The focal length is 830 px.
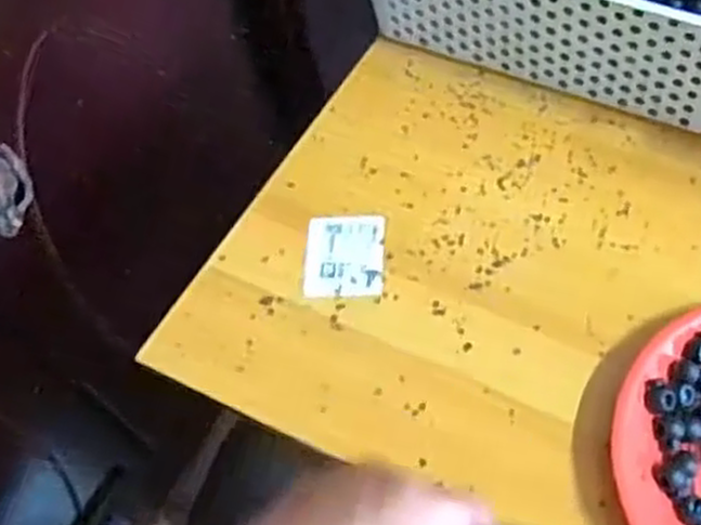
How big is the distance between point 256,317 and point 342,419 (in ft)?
0.29

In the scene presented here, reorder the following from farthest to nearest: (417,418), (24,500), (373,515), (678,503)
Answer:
(24,500)
(417,418)
(678,503)
(373,515)

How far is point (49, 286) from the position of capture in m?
0.64

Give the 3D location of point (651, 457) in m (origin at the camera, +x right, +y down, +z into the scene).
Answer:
(0.161, 0.105, 0.431)

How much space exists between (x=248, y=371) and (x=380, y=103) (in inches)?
8.86

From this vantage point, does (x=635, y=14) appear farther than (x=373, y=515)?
Yes

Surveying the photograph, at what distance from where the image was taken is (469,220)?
0.55m

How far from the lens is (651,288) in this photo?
499 mm

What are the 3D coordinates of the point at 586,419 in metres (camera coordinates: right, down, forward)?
(0.135, 0.090, 0.463)

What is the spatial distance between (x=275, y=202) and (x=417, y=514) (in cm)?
27.8

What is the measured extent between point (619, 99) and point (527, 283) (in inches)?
6.21

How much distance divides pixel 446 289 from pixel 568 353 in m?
0.09

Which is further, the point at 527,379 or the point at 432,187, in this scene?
the point at 432,187

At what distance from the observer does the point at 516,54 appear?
0.58m

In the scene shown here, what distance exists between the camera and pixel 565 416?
466mm

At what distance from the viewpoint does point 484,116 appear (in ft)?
1.94

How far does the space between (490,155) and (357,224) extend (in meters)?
0.11

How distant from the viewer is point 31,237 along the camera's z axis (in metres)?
0.61

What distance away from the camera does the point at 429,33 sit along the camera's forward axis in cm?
60.6

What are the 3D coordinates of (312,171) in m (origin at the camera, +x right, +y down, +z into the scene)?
(-0.026, -0.064, 0.583)

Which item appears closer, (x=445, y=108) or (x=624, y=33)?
(x=624, y=33)

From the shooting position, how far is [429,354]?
0.50 metres

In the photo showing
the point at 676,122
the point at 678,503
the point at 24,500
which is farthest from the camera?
the point at 24,500
